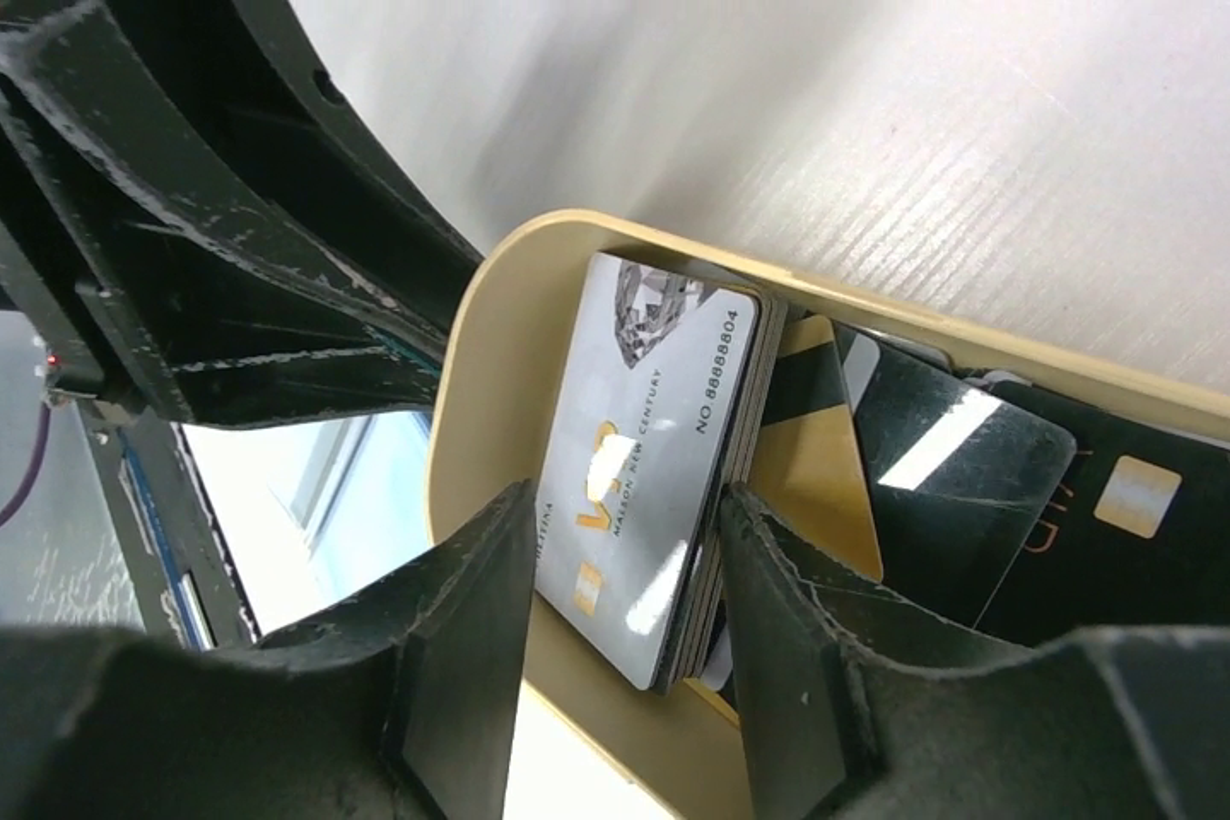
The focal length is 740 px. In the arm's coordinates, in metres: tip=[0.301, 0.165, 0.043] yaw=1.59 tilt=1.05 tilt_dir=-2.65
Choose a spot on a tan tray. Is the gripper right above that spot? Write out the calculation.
Tan tray: at (668, 738)
Spot straight below the gripper: (648, 491)
Gap right in the image ≈ 0.003 m
Gap up in the image ≈ -0.053 m
Image right, in the arm's axes = (cos(yaw), sin(yaw)) = (cos(1.59), sin(1.59)) = (-0.019, 1.000)
Image up, in the arm's axes = (-sin(yaw), cos(yaw)) = (-1.000, -0.019)
Move = gap right × image right + gap up × image up = 0.003 × (-0.019, 1.000) + (-0.053) × (-1.000, -0.019) = (0.053, 0.004) m
New position = tip + move = (0.301, 0.165) + (0.053, 0.004) = (0.354, 0.169) m
Length of the move = √(0.053² + 0.004²) = 0.053 m
Lined up (within 0.02 m)? 0.053 ≥ 0.02, so no
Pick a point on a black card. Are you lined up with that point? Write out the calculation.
Black card: at (964, 456)
Spot straight below the gripper: (648, 491)
Gap right in the image ≈ 0.061 m
Gap up in the image ≈ 0.010 m
Image right, in the arm's axes = (cos(yaw), sin(yaw)) = (cos(1.59), sin(1.59)) = (-0.019, 1.000)
Image up, in the arm's axes = (-sin(yaw), cos(yaw)) = (-1.000, -0.019)
Move = gap right × image right + gap up × image up = 0.061 × (-0.019, 1.000) + 0.010 × (-1.000, -0.019) = (-0.011, 0.061) m
New position = tip + move = (0.301, 0.165) + (-0.011, 0.061) = (0.290, 0.226) m
Length of the move = √((-0.011)² + 0.061²) = 0.062 m
Lined up (within 0.02 m)? 0.062 ≥ 0.02, so no
